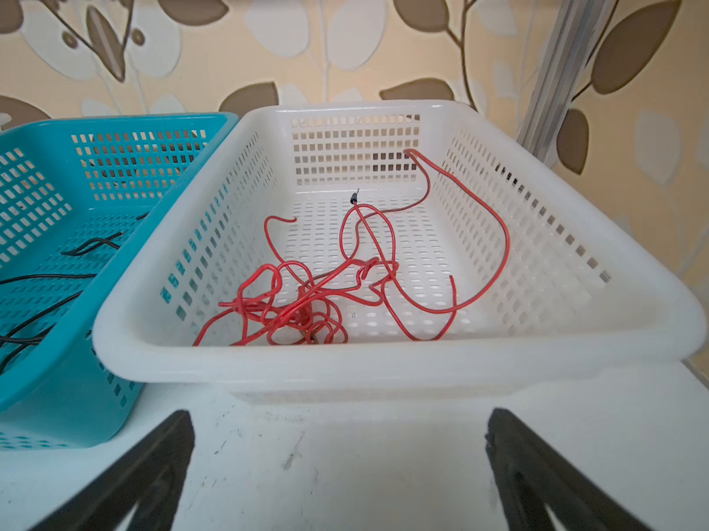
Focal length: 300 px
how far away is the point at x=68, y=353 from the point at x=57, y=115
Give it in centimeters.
49.8
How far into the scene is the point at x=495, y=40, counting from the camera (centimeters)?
40.2
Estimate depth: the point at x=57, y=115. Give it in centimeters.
40.9
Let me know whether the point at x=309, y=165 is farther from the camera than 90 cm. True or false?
false
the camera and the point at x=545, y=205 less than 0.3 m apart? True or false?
true
